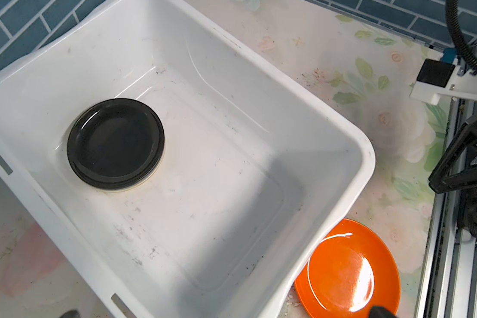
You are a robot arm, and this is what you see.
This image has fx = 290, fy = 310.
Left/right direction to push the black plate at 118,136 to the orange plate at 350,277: right.
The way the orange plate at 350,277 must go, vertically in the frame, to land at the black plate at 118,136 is up.
